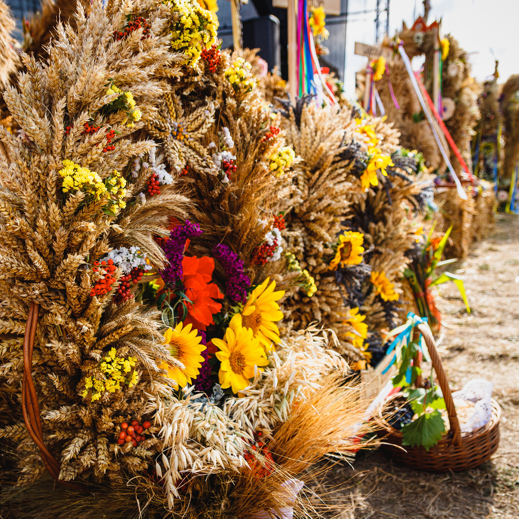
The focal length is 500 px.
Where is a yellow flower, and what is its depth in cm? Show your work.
Position in the image: (238, 356)
Edges: (236, 392), (239, 314)
Size in the image = √((239 - 236)² + (392 - 314)²) = 78 px
Physical size ≈ 14.9 cm
Distance = focal length × physical size / size in the image = 500 × 14.9 / 78 = 95.5 cm
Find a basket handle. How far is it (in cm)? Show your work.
Position in the image: (442, 382)
Edges: (424, 323), (460, 443)
Size in the image = √((460 - 424)² + (443 - 323)²) = 125 px
Physical size ≈ 28.8 cm
Distance = focal length × physical size / size in the image = 500 × 28.8 / 125 = 115.2 cm
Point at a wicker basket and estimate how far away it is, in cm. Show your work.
Position in the image: (450, 443)
Edges: (419, 325), (470, 467)
Size in the image = √((470 - 419)² + (467 - 325)²) = 151 px
Physical size ≈ 37.5 cm
Distance = focal length × physical size / size in the image = 500 × 37.5 / 151 = 124.2 cm
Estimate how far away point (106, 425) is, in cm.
73.5
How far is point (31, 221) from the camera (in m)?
0.694
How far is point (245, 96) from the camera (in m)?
1.017
